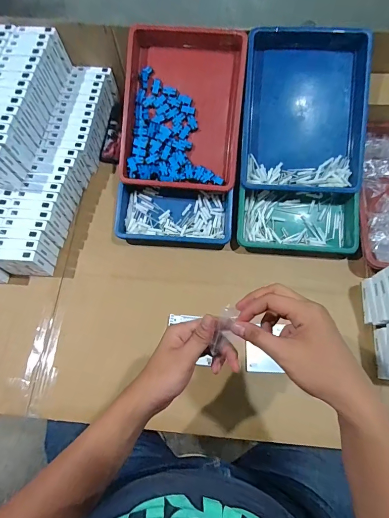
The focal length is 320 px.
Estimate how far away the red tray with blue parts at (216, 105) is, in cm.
65.2
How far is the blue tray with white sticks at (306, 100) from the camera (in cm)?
63.8
